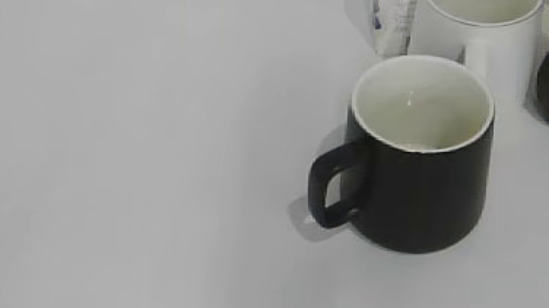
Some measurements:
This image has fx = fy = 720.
Give me the width of the cup @ <412, 159>, please. Use millimeters. Roughly is fine. Just the number.
=> 82
